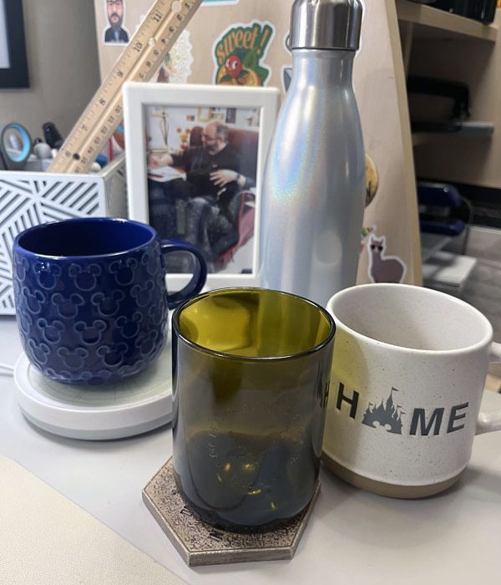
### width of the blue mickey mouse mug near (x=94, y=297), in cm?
9.8 cm, roughly.

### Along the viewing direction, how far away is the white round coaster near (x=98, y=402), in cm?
Its depth is about 51.6 cm.

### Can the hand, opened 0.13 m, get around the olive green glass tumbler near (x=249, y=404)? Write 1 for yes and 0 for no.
1

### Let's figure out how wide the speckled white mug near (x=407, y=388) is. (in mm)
Probably around 93 mm.

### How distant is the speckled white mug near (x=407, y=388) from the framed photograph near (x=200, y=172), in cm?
Just about 29.2 cm.

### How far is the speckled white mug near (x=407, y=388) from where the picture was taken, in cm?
Its depth is about 44.6 cm.

